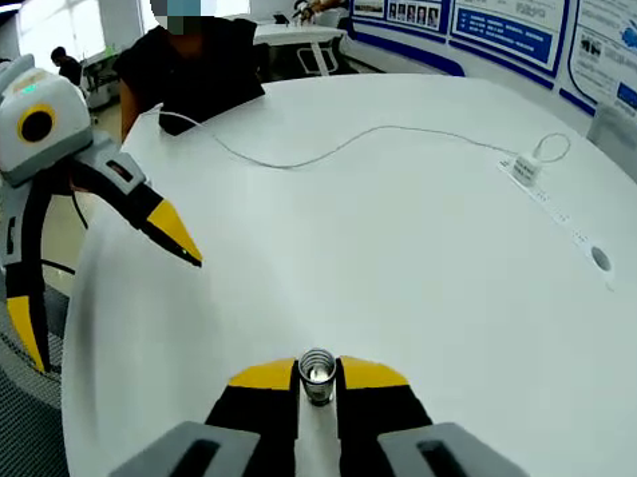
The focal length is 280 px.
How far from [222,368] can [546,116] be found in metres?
0.98

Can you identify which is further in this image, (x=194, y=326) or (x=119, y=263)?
(x=119, y=263)

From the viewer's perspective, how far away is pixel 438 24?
2.03 m

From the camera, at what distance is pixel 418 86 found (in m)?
0.61

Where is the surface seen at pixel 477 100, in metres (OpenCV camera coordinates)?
(0.405, -0.347, 0.574)

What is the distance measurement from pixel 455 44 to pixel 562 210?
8.659ft

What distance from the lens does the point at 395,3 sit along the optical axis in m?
2.40

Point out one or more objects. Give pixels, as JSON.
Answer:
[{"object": "spring", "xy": [315, 374]}]

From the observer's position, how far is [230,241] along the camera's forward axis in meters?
0.26

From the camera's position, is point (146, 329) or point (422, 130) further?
point (422, 130)

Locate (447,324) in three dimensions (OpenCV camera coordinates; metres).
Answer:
(0.100, 0.067, 0.196)

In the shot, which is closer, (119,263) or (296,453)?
(296,453)

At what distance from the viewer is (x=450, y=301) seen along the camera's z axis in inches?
8.27

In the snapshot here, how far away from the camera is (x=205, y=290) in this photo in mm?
219

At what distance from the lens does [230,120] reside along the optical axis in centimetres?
45.1

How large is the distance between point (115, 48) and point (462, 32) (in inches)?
179.50

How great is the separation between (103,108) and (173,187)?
4.73 metres

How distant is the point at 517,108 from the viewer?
0.59 m
